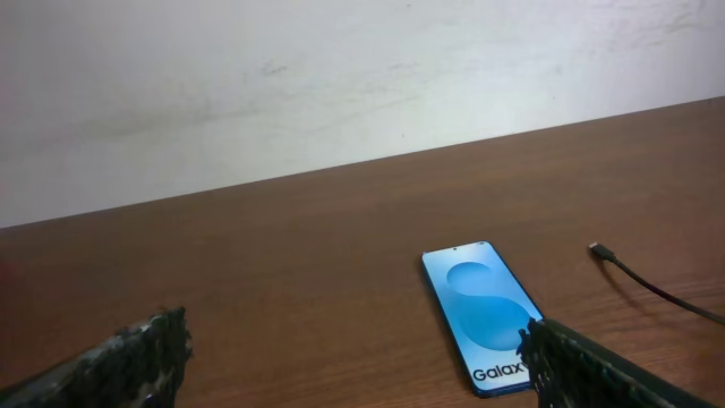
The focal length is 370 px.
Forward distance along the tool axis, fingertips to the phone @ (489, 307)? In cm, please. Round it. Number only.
17
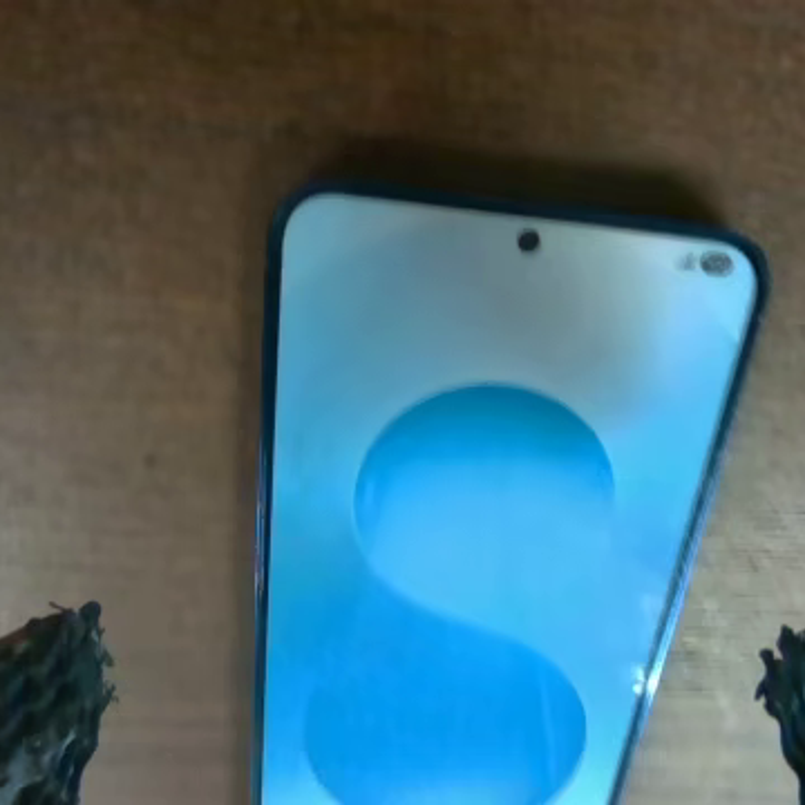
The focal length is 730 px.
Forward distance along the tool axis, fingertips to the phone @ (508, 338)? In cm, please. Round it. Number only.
4
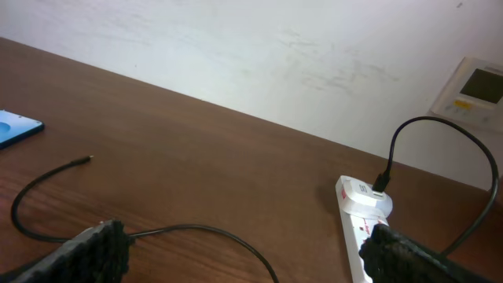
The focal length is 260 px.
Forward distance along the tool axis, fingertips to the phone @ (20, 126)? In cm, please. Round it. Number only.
26
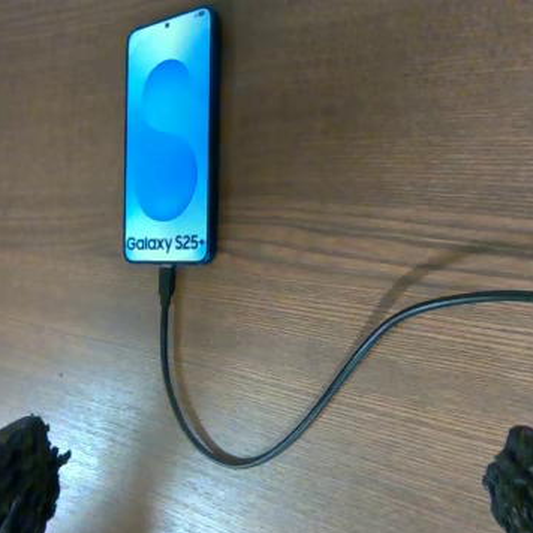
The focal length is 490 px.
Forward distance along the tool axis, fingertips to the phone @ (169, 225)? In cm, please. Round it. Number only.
22
